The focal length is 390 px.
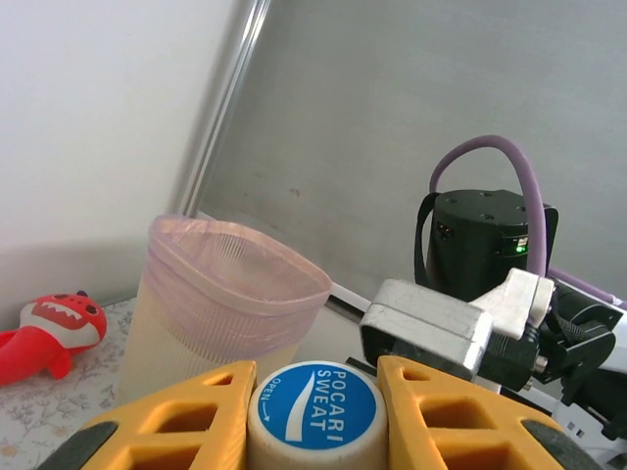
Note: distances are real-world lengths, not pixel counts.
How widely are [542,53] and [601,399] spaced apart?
60.0cm

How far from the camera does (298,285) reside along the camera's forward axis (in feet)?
2.188

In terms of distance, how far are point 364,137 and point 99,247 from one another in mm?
615

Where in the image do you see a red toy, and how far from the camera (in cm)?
[47,334], 58.5 cm

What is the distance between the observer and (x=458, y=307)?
0.135 m

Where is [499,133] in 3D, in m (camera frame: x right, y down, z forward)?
(0.368, -0.197, 0.743)

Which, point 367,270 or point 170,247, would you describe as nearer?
point 170,247

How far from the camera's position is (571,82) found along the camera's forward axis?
0.692 metres

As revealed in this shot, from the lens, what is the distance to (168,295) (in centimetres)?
49.4

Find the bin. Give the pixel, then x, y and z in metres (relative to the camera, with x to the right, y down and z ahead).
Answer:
(225,294), at (-0.097, 0.069, 0.448)

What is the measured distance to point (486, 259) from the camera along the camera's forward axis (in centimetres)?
20.1

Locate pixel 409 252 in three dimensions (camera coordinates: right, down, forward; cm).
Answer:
(21.6, 3.6, 82.8)

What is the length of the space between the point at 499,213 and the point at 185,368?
431 mm

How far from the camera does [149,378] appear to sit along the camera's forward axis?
1.752ft

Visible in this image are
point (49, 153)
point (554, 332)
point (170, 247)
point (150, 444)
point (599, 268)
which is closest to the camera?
point (150, 444)

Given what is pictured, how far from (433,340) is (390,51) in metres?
0.797

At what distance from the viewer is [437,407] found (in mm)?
68

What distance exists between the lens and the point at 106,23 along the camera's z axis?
2.025ft
